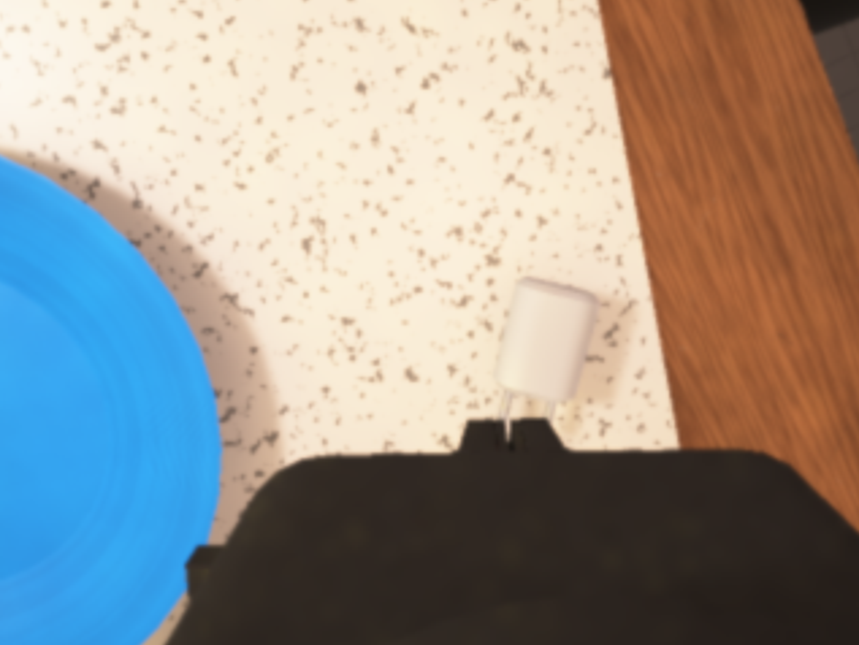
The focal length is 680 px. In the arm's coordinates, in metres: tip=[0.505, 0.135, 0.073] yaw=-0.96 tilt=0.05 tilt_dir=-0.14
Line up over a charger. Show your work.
Charger: at (546, 342)
Going straight down, the gripper lands at: (472, 316)
Gap right in the image: about 0.028 m
Gap up in the image: about -0.006 m
Image right, in the arm's axes = (cos(yaw), sin(yaw)) = (cos(-0.96), sin(-0.96)) = (0.574, -0.819)
Image up, in the arm's axes = (-sin(yaw), cos(yaw)) = (0.819, 0.574)
Move = gap right * image right + gap up * image up = 0.028 * (0.574, -0.819) + (-0.006) * (0.819, 0.574) = (0.011, -0.026) m
Target = tip + move = (0.505, 0.135) + (0.011, -0.026) = (0.516, 0.109) m
Length of the move = sqrt(0.011^2 + (-0.026)^2) = 0.028 m
Lined up before the move (within 0.02 m)? 0.028 >= 0.02, so no
